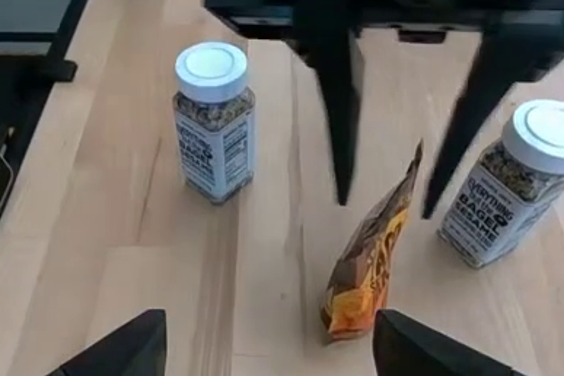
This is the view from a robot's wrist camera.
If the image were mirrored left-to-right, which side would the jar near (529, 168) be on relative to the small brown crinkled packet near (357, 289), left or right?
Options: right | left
left
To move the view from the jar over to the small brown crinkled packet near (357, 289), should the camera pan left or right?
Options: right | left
left
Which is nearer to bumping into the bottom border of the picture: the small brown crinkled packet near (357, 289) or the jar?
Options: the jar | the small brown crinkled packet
the small brown crinkled packet
